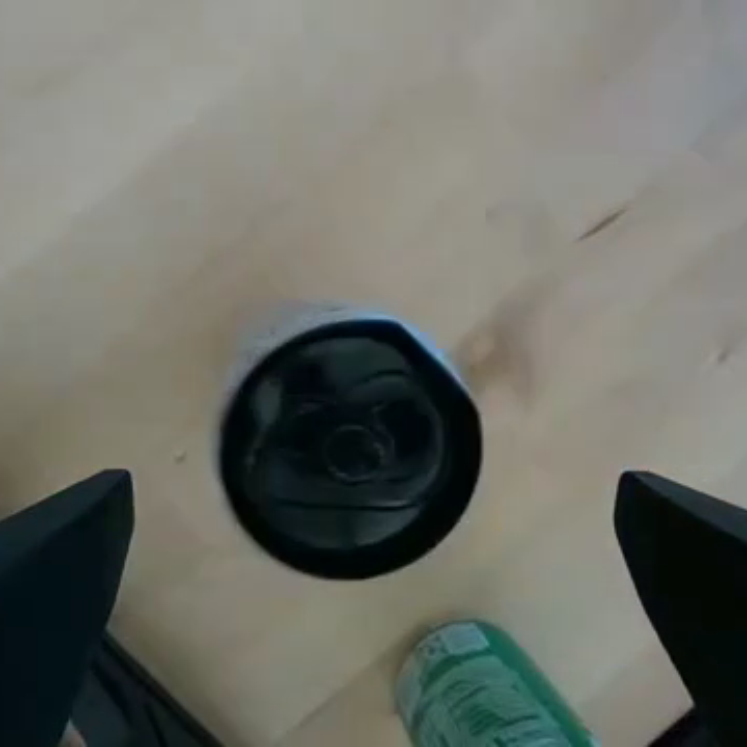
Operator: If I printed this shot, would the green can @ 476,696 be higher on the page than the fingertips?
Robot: no
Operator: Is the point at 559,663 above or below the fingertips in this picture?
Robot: below
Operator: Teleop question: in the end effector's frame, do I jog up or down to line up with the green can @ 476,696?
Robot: down
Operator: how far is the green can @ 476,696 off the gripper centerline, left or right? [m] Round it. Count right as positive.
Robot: +0.06
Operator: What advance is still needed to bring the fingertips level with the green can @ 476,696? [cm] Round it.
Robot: 11
